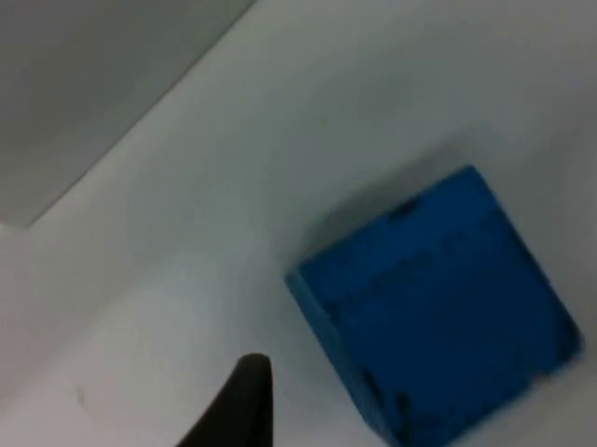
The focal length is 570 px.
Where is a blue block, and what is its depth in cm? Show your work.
Location: (436, 317)
Endpoints: (374, 220), (494, 410)
Span in pixels = √((494 - 374)² + (410 - 220)²) = 225 px
Physical span ≈ 4.8 cm
Distance = focal length · physical span / span in pixels = 570 · 4.8 / 225 = 12.2 cm
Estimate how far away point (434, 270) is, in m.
0.125
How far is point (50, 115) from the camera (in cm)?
12.7
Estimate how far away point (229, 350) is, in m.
0.167
